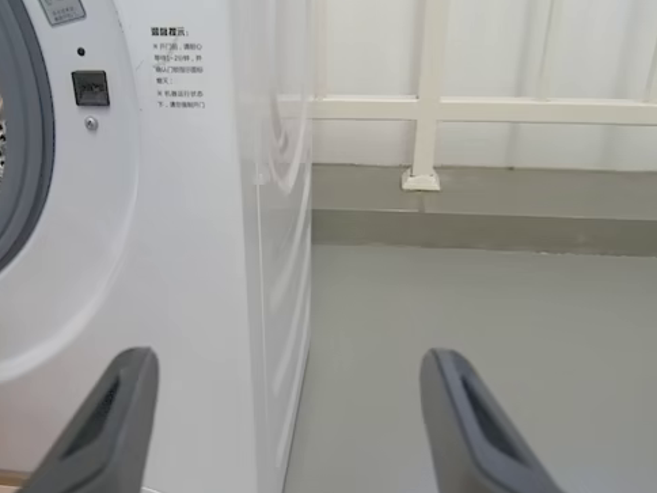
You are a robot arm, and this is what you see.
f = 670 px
| distance between point <640, 333> and the white railing at <621, 113> (centimeters) | 40 |
| distance between point <406, 245> and point <337, 14> (centimeters) | 42 |
| distance between point <198, 114> and point <129, 87> (centimeters) | 5 |
| distance between point <597, 68> and point <411, 451> (centimeters) | 80 |
| the white railing at <621, 113> camera range (centimeters) | 117 |
| camera distance difference point <337, 14> vs point <198, 114> (centimeters) | 78 |
| point <406, 245> z-depth (centimeters) | 120 |
